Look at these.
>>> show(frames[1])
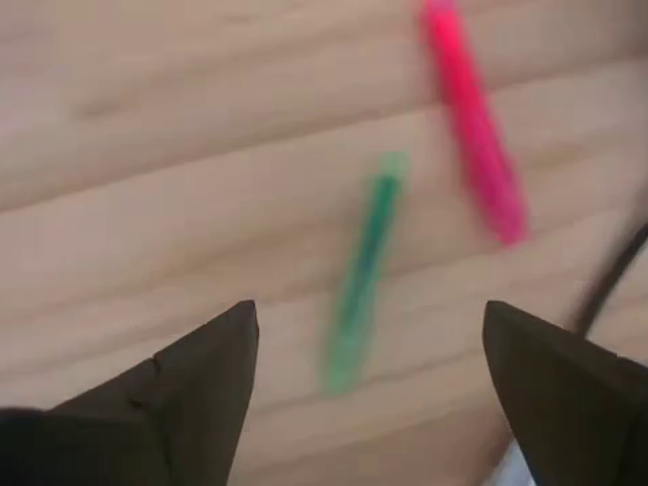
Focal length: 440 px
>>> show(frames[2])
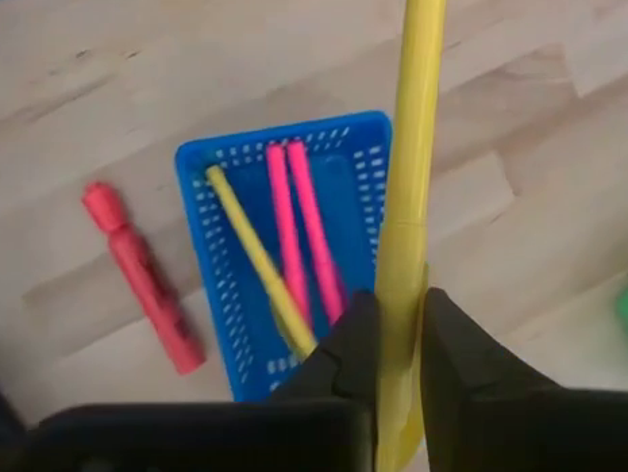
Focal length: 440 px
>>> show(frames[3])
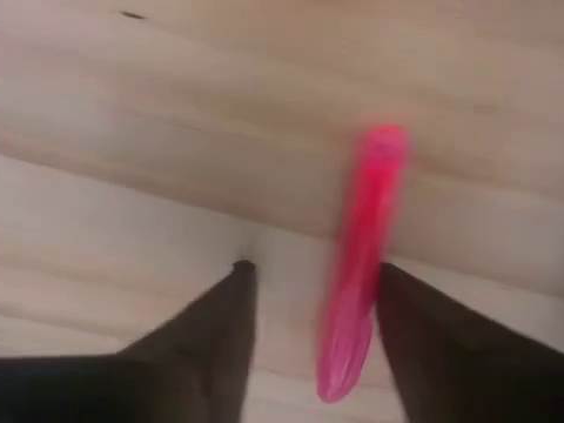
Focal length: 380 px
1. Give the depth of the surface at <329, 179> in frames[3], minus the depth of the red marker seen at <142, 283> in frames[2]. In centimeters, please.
-16.5 cm
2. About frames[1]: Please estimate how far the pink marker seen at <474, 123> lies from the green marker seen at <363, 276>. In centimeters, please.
6.6 cm
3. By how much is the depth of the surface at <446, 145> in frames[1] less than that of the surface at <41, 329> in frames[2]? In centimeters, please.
11.5 cm
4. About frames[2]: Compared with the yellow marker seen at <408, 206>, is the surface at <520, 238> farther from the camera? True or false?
True
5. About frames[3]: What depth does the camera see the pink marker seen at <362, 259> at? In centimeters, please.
10.2 cm
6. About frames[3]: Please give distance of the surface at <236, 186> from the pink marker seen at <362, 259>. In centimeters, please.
3.9 cm
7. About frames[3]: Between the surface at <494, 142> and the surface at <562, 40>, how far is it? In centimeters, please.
2.4 cm
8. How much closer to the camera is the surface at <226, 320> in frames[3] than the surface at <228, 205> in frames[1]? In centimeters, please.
8.5 cm
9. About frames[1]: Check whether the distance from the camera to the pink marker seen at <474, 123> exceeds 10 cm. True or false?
True
